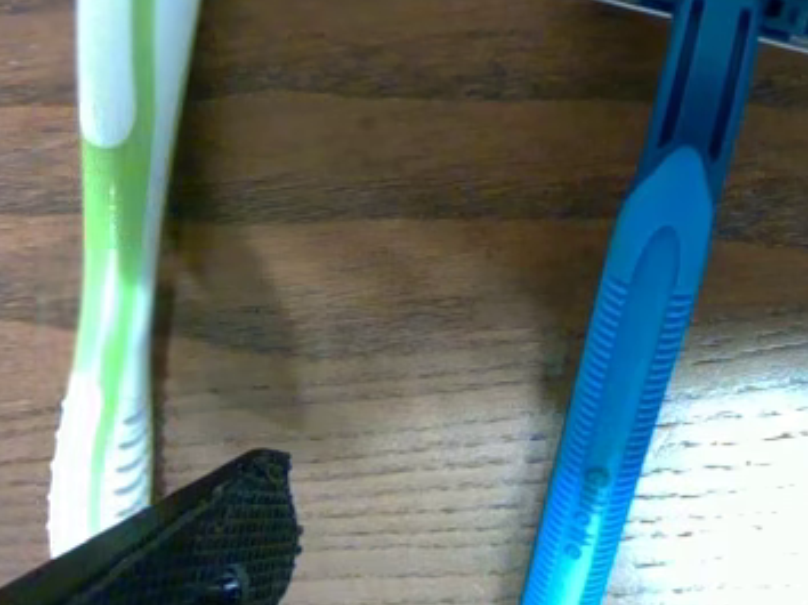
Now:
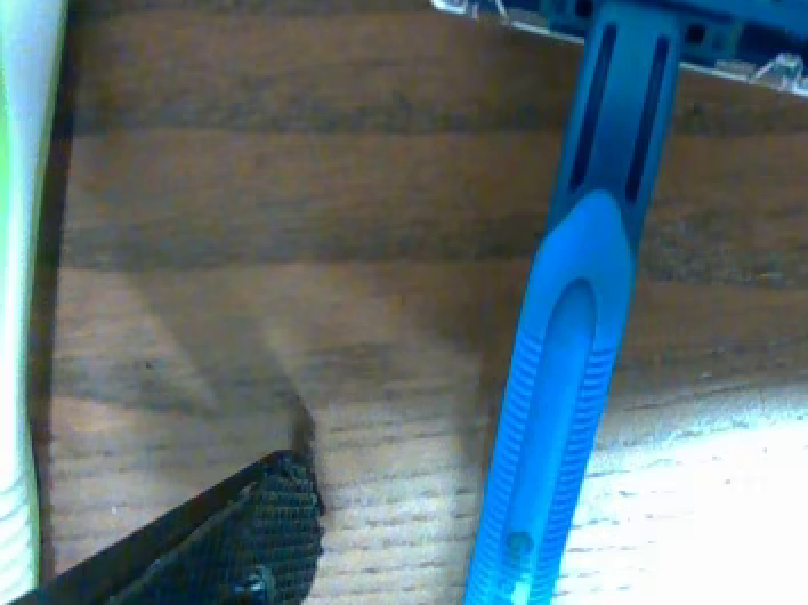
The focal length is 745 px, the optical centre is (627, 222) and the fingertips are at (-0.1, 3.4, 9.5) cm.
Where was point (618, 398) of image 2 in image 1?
[688, 350]
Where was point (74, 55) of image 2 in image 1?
[207, 25]
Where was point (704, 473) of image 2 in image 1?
[762, 427]
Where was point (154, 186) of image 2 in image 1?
[270, 145]
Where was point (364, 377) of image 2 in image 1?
[451, 327]
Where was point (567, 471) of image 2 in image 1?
[644, 409]
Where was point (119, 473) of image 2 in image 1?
[226, 410]
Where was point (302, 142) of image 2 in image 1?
[404, 107]
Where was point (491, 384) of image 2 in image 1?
[568, 336]
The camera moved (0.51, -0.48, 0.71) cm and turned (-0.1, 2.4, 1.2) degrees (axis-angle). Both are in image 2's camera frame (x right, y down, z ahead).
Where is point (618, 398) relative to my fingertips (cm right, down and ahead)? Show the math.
Match in image 1: (688, 350)
Lens distortion: small
Corrected for the turn = (688, 350) rotated by (0.1, -2.4, -1.2) degrees = (659, 347)
Parallax in y = 347 - 398 = -51 px
Pixels from centre = 347 - 222 = 125 px
Depth = (focal length · move down - pixels from centre · move ahead) / parallax = (745 · (-0.48) - 125 · 0.71) / (-51) = (-357.6 - 88.75) / (-51) = -446.35 / (-51) = 8.8 cm
Right of the camera = (x - centre x) · depth / focal length = (618 - 627) · 8.8 / 745 = -0.1 cm
Down from the camera = (y - centre y) · depth / focal length = (398 - 222) · 8.8 / 745 = 2.1 cm
From the fingertips = (right, down, depth) - fingertips = (-0.1, 2.1, 8.8) - (-0.1, 3.4, 9.5) = (0.0, -1.3, -0.7) cm
Is that point where the fingertips would close? maybe
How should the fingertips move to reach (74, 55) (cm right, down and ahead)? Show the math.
Match in image 1: (207, 25)
Lens distortion: small
Corrected for the turn = (207, 25) rotated by (0.1, -2.4, -1.2) degrees = (160, 28)
Parallax in x = 160 - 74 = 86 px
Pixels from centre = 160 - 627 = -467 px
Depth = (focal length · move right - pixels from centre · move ahead) / parallax = (745 · 0.51 - (-467) · 0.71) / 86 = (379.95 - (-331.57)) / 86 = 711.52 / 86 = 8.3 cm
Right of the camera = (x - centre x) · depth / focal length = (74 - 627) · 8.3 / 745 = -6.2 cm
Down from the camera = (y - centre y) · depth / focal length = (55 - 222) · 8.3 / 745 = -1.9 cm
From the fingertips = (right, down, depth) - fingertips = (-6.2, -1.9, 8.3) - (-0.1, 3.4, 9.5) = (-6.1, -5.3, -1.2) cm
Is that point where the fingertips would close? no
